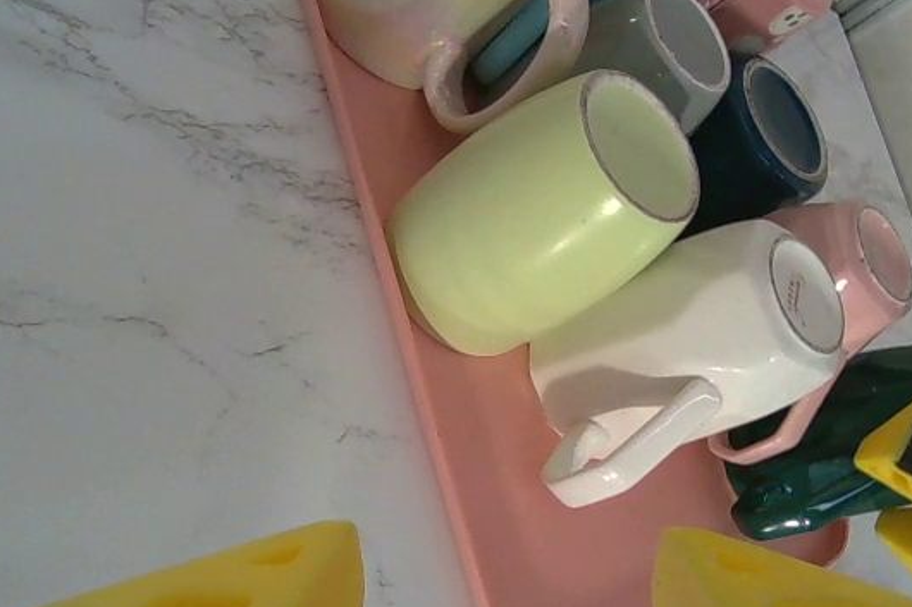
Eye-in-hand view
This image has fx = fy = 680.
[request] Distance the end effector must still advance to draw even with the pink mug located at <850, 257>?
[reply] 7.7 inches forward.
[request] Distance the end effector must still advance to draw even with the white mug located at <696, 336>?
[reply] 5.3 inches forward.
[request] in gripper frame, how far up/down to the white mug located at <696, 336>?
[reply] Shift 1.4 inches down.
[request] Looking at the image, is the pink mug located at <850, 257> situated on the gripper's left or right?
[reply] Right, that's it.
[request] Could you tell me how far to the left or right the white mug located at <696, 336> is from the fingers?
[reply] 2.5 inches to the right.
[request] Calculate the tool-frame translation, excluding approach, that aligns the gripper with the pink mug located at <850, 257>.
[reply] Shift 5.5 inches to the right and 1.2 inches down.
